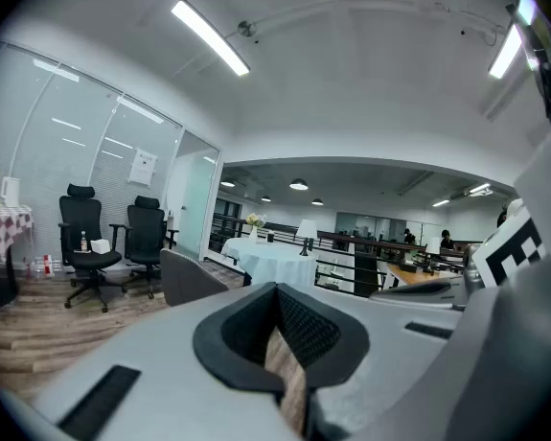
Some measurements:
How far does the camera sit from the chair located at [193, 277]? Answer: 613 millimetres
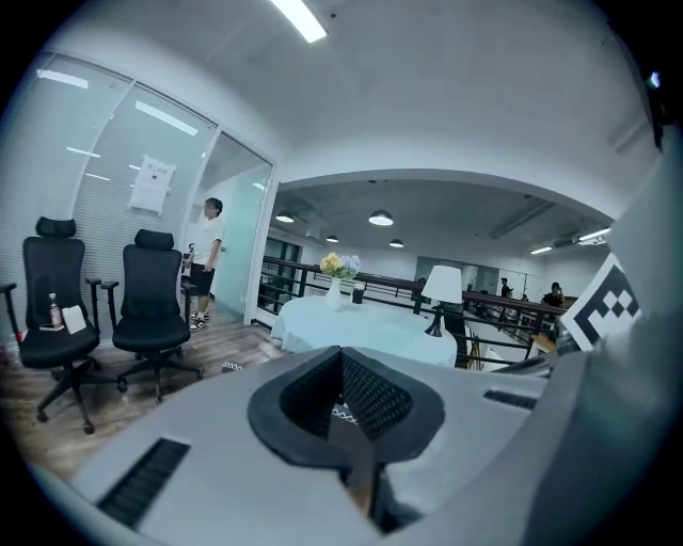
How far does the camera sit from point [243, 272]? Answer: 2099 millimetres
